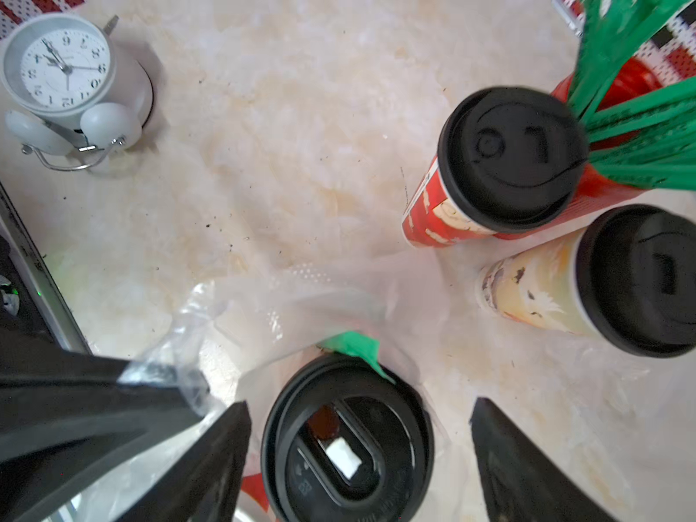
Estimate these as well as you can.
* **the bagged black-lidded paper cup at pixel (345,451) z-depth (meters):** 0.143
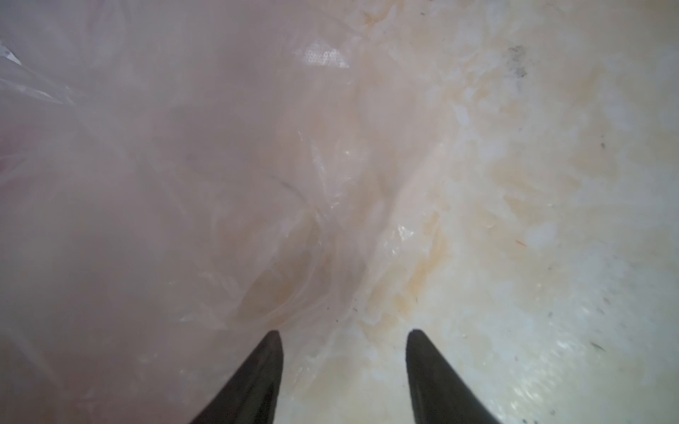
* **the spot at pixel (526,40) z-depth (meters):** 0.143
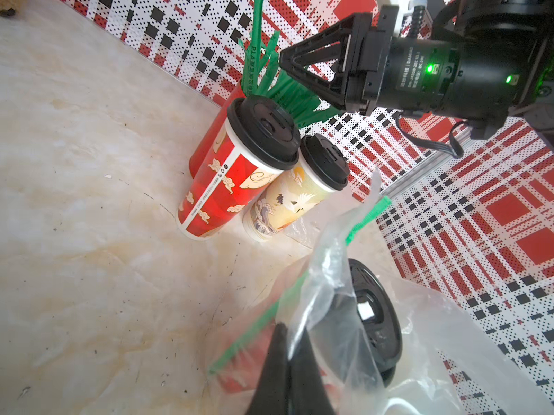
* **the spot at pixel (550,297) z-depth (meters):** 0.512
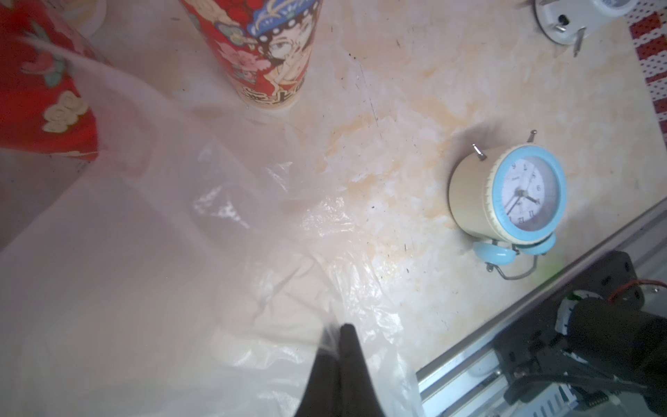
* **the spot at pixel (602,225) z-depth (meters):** 0.277
